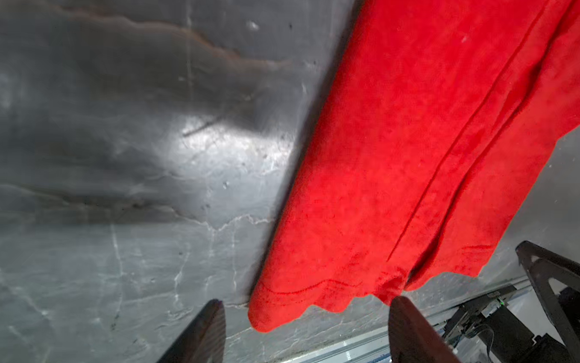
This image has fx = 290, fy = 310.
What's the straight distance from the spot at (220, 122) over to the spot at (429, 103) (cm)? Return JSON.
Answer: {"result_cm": 9.6}
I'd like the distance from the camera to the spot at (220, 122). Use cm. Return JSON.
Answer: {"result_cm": 9.9}
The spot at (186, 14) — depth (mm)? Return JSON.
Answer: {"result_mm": 77}
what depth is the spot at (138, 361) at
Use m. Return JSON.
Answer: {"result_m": 0.151}
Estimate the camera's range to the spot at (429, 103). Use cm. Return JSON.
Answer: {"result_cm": 12.9}
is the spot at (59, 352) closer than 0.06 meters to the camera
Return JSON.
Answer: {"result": false}
